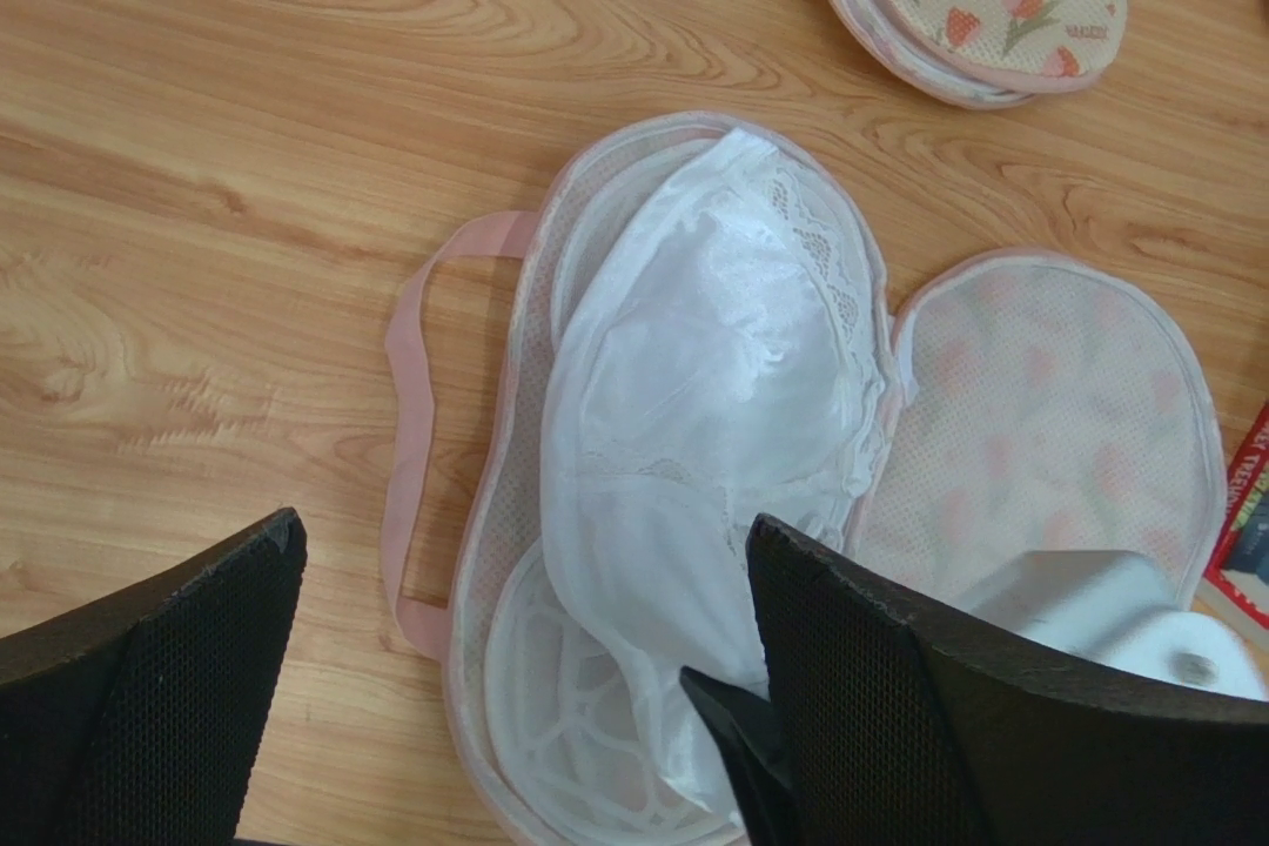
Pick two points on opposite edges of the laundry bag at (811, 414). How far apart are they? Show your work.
Physical size ≈ 37.8 cm
Edge pixels: (405, 636), (1085, 266)
Size in pixels = √((1085 − 405)² + (636 − 266)²) = 774 px
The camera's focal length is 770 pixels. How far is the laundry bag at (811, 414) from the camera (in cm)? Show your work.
Distance = focal length × physical size / size in pixels = 770 × 37.8 / 774 = 37.6 cm
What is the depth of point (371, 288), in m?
0.331
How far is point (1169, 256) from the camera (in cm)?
40.0
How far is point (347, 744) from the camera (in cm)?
31.9
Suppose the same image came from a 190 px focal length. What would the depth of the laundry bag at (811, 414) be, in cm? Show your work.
Distance = focal length × physical size / size in pixels = 190 × 37.8 / 774 = 9.3 cm
